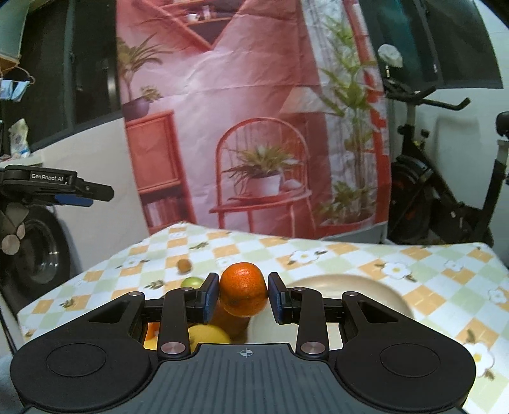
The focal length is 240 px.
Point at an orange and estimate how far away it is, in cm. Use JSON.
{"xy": [242, 288], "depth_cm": 13.0}
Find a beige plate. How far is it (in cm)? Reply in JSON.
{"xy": [262, 329], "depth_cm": 26.6}
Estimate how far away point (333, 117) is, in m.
0.96
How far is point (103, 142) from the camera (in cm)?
106.8
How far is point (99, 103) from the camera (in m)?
1.11
